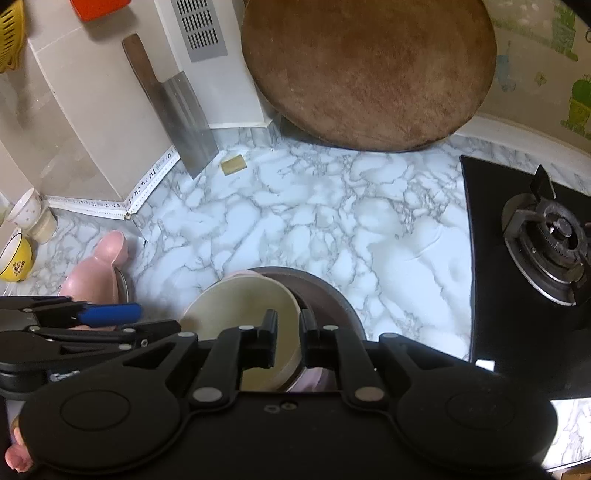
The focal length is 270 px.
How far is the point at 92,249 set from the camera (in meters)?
0.450

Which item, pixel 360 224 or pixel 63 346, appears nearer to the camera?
pixel 63 346

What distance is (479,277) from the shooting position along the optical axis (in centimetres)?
28.4

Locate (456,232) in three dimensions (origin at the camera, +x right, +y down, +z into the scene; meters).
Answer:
(0.234, -0.026, 0.334)

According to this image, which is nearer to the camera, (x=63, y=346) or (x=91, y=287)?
(x=63, y=346)

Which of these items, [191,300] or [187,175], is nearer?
[191,300]

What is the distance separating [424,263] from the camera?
317 millimetres

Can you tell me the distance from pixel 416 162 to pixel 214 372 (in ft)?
1.557

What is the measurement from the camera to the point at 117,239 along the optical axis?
35.7 centimetres

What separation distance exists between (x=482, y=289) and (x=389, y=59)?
33.5cm

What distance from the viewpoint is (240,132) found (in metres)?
0.494

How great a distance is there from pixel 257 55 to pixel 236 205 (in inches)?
9.70

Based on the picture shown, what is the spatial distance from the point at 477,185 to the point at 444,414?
1.476ft

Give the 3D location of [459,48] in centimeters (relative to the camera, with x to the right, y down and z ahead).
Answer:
(23.5, -28.2, 24.7)

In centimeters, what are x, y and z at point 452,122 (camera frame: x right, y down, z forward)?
(26.6, -21.1, 35.6)

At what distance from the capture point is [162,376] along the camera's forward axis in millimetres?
60

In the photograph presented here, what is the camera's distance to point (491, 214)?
332 mm

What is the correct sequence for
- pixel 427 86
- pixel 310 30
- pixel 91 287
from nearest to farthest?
pixel 310 30
pixel 427 86
pixel 91 287

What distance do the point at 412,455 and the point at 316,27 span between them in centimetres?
43.0

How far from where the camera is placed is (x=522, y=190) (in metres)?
0.345

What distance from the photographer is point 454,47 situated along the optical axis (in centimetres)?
25.0

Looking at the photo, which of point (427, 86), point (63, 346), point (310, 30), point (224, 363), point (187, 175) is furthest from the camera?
point (187, 175)

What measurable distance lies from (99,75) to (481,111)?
681mm
